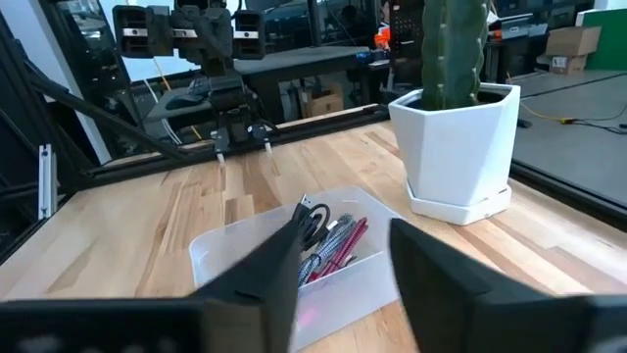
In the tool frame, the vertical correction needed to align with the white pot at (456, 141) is 3 cm down.
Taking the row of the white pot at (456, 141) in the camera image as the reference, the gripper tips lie below it.
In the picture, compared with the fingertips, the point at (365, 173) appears higher.
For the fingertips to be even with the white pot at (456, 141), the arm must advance 24 cm.
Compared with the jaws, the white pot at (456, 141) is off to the right.
